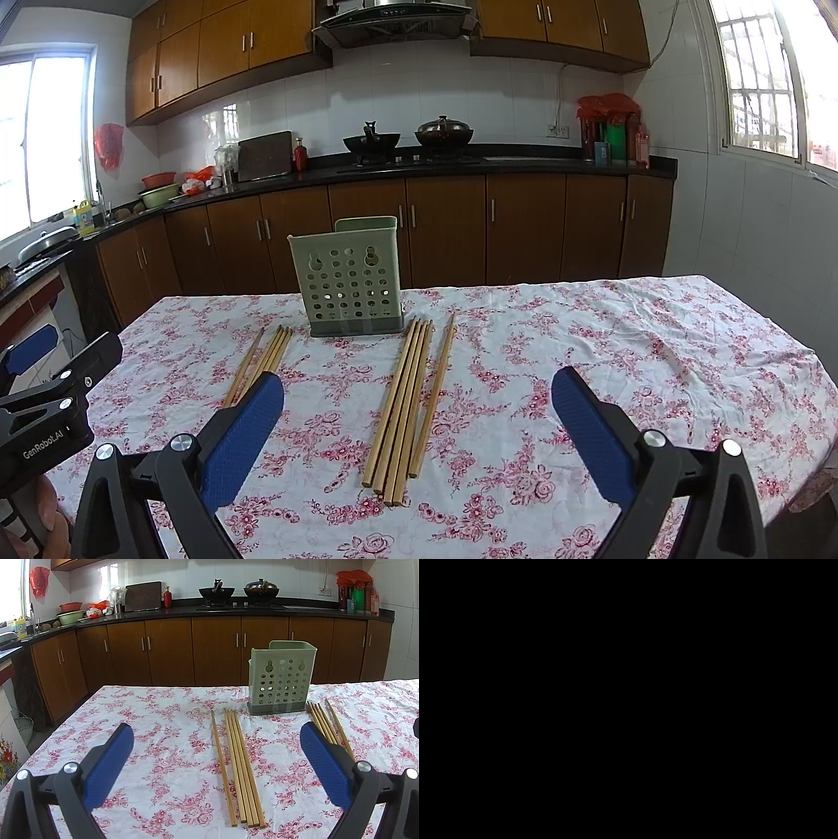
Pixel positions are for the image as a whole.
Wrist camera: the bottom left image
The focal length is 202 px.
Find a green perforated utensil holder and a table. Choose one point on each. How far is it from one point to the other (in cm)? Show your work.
Green perforated utensil holder: pixel (280, 679), depth: about 37.8 cm
Table: pixel (160, 787), depth: about 23.5 cm
Difference in the image plane: about 24.6 cm
Depth difference = 37.8 - 23.5 = 14.3 cm
Total distance = sqrt(difference in the image plane^2 + depth difference^2) = sqrt(24.6^2 + 14.3^2) = 28.5 cm
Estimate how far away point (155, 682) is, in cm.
164.6
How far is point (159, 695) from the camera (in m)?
0.49
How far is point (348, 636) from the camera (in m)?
1.45
